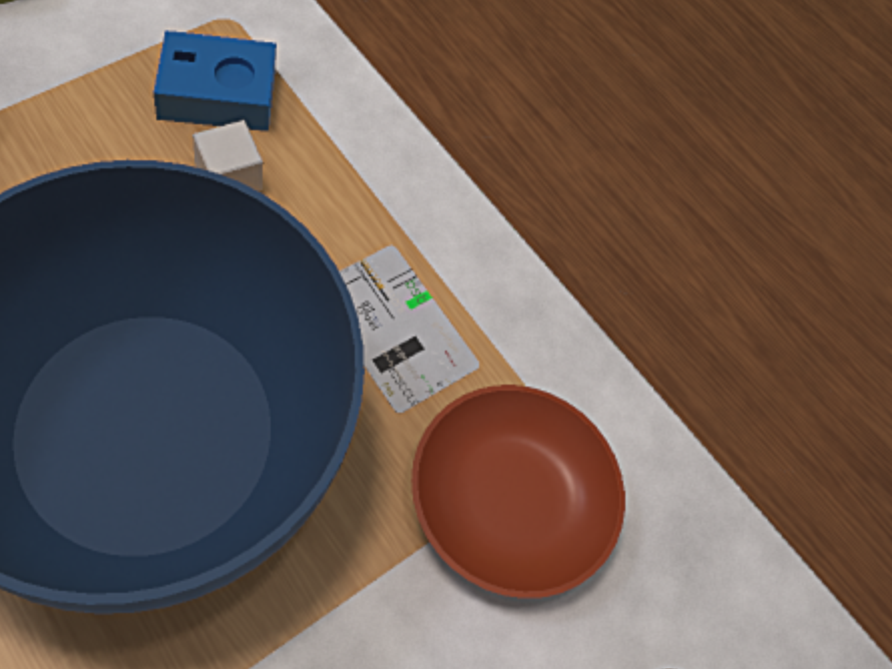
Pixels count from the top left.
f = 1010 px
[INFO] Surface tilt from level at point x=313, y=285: 82 degrees
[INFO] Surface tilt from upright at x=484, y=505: 90 degrees
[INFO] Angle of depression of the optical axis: 63 degrees
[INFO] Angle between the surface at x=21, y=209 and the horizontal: 87 degrees
